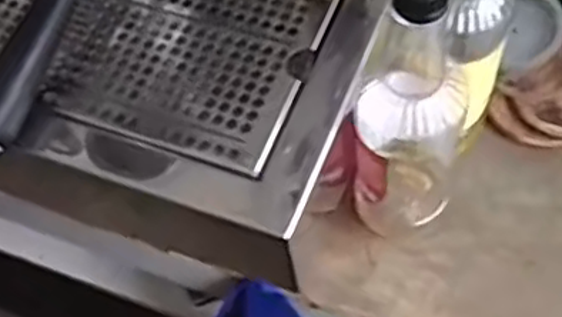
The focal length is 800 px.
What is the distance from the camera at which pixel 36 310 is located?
4.965ft

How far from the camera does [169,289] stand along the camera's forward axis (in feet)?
2.576

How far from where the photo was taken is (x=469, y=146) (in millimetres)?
661

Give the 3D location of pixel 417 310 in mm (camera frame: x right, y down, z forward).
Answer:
(104, 116, 608)

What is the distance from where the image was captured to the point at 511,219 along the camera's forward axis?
2.074ft

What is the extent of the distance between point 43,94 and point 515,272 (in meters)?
0.370

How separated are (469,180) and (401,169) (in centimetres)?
5.8

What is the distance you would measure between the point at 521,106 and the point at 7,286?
1142 mm

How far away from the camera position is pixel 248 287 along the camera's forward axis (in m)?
0.624

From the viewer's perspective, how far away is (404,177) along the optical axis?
0.644 metres

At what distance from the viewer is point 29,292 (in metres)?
1.510

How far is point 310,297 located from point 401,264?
0.077m

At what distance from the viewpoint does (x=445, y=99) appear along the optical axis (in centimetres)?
48.0

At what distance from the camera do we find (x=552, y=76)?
66.7 cm

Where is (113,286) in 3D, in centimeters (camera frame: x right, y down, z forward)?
(-17.0, 13.0, 83.2)

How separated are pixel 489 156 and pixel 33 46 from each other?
367 mm

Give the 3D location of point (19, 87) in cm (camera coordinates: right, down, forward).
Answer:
(-16.1, -4.4, 50.6)

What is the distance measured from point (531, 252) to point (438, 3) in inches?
11.39
